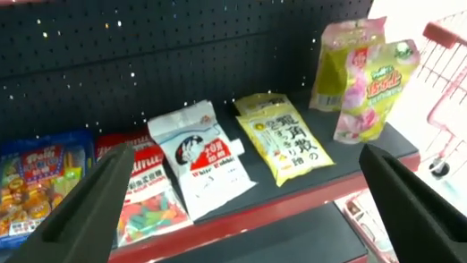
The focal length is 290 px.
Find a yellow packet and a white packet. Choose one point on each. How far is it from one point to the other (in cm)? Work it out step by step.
Yellow packet: at (292, 151), depth: about 58.7 cm
White packet: at (186, 131), depth: about 58.7 cm
Gap across the image: about 21.6 cm
Depth gap = 58.7 - 58.7 = 0.0 cm
Distance = sqrt(gap across the image^2 + depth gap^2) = sqrt(21.6^2 + 0.0^2) = 21.6 cm
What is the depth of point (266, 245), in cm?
90.2
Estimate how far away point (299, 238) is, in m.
0.917
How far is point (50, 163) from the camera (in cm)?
54.7
